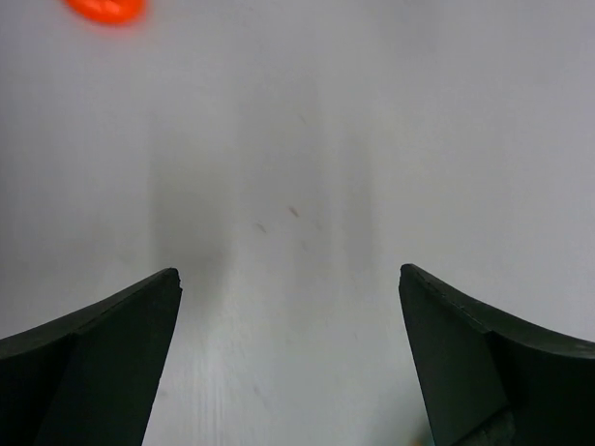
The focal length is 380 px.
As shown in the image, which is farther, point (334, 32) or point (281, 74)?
point (334, 32)

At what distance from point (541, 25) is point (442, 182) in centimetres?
25.4

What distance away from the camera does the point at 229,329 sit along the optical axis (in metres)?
0.248

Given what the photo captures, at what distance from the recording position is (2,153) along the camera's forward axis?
205 millimetres

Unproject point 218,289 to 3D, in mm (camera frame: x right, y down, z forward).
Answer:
(-51, 43, 247)

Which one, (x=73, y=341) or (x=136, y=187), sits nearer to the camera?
(x=73, y=341)

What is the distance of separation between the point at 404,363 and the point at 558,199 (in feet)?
0.874

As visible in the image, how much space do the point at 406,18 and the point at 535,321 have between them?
0.319 meters

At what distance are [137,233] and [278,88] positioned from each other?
0.140 metres

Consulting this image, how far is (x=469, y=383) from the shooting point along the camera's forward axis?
0.286ft

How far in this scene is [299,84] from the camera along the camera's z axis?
285mm

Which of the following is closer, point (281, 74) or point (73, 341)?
point (73, 341)

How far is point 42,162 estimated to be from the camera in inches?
8.35

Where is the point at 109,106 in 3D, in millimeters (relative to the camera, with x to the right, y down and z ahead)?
(-112, -70, 229)

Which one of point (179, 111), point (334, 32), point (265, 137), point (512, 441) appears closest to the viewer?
point (512, 441)

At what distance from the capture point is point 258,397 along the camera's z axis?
253 millimetres

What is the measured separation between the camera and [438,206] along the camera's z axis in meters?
0.334

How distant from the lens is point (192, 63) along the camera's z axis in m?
0.252

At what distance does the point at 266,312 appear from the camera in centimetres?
26.0

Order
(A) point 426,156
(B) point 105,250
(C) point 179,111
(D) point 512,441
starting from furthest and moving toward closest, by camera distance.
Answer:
(A) point 426,156 → (C) point 179,111 → (B) point 105,250 → (D) point 512,441

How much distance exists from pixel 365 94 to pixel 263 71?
8.7 cm

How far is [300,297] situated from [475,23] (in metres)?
0.326

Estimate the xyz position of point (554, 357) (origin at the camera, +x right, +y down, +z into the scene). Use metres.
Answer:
(0.041, 0.022, 0.060)
